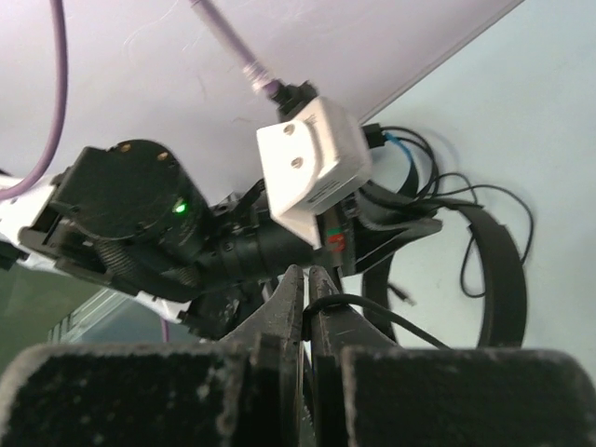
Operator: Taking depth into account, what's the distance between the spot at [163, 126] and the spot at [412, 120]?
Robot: A straight line from the spot at [163, 126] to the spot at [412, 120] would be 427 millimeters long.
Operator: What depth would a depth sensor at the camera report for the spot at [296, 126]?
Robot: From the viewpoint of this photo, the spot at [296, 126] is 184 millimeters away.
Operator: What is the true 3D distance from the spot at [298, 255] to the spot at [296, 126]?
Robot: The estimated distance from the spot at [296, 126] to the spot at [298, 255] is 92 millimeters.
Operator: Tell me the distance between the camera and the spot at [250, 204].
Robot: From the viewpoint of this photo, the spot at [250, 204] is 258 millimeters away.
